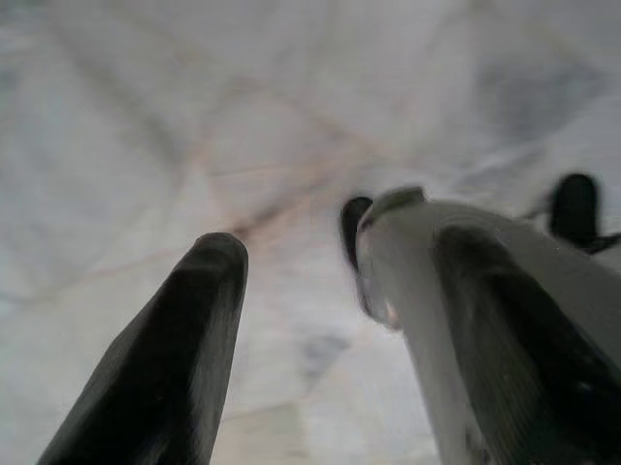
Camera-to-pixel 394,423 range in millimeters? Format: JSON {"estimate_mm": 662}
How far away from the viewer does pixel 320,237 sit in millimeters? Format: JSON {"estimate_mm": 617}
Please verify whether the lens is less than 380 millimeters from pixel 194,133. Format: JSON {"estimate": false}
